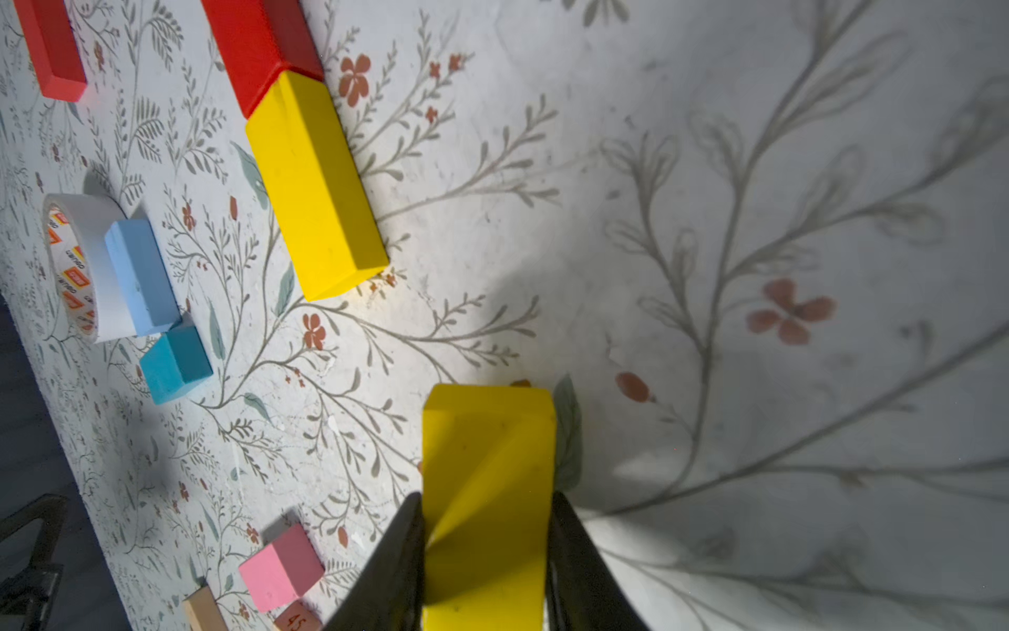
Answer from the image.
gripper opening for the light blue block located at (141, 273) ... 3 cm
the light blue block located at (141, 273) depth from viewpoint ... 20 cm
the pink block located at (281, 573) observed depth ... 18 cm
